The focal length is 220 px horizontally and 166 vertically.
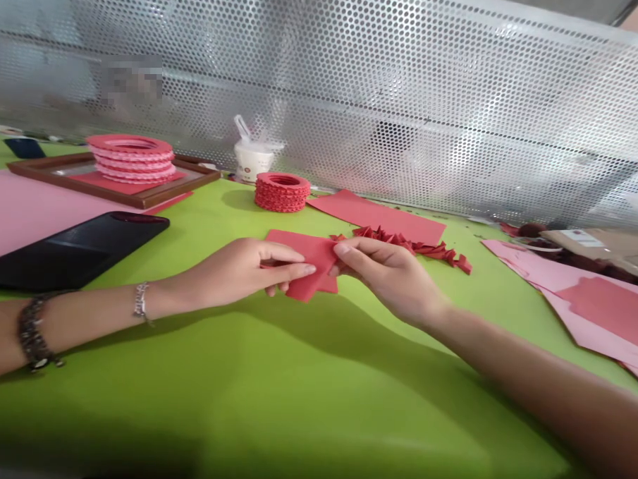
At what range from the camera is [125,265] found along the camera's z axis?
222 mm

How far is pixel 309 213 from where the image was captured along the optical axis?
465mm

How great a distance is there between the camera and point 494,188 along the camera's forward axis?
105.2 cm

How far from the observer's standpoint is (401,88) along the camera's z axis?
132.8 cm

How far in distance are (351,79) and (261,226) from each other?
4.905 ft

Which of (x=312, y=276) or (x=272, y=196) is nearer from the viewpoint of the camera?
(x=312, y=276)

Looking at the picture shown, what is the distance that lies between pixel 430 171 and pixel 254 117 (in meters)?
1.122

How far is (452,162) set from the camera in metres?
1.295

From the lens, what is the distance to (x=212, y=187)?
1.561 ft

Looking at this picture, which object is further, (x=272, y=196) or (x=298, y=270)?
(x=272, y=196)

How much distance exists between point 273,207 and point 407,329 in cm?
33.6

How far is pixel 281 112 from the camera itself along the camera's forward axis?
4.433 ft

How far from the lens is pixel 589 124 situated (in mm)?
1588

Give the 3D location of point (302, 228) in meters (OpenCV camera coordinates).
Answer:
(-0.030, -0.026, 0.397)

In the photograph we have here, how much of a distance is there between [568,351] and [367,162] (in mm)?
1287

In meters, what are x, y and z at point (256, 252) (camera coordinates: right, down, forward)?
(-0.050, 0.013, 0.173)

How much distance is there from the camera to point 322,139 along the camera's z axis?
149.0cm

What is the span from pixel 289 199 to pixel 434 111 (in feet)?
5.348

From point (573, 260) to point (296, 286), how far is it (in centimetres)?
66.6

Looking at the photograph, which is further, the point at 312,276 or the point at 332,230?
the point at 332,230

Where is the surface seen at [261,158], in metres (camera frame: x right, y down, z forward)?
(-0.144, -0.265, 0.538)
